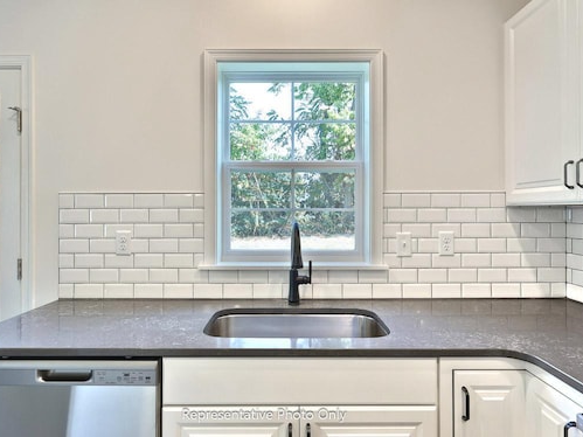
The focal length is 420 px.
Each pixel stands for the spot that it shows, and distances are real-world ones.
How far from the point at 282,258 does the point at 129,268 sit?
745 mm

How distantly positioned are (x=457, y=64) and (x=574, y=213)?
883 mm

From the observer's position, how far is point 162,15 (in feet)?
6.54

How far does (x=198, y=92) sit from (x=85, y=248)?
923 millimetres

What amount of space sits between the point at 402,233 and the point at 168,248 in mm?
1127

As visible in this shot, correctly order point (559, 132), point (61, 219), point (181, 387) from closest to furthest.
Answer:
1. point (181, 387)
2. point (559, 132)
3. point (61, 219)

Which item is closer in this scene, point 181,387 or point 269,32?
point 181,387

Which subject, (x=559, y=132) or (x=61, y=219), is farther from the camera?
(x=61, y=219)

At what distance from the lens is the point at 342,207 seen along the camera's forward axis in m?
2.16

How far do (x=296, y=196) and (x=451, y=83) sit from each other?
0.92 m

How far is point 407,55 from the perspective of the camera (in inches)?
81.5

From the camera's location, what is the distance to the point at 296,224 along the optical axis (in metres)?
1.90

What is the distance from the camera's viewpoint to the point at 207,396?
4.30 feet

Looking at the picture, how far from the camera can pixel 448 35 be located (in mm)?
2086

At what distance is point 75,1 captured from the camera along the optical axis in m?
1.97

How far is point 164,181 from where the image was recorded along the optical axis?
6.56 feet

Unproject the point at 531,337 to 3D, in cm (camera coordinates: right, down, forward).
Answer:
(80, 40, 148)

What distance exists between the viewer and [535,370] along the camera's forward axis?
4.33ft

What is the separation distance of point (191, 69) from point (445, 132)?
1260 millimetres

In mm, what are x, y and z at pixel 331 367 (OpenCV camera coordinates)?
(123, 468, 1337)

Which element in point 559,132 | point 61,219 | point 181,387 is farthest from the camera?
point 61,219

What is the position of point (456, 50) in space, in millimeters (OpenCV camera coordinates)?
(787, -806, 2084)

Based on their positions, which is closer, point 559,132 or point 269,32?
point 559,132
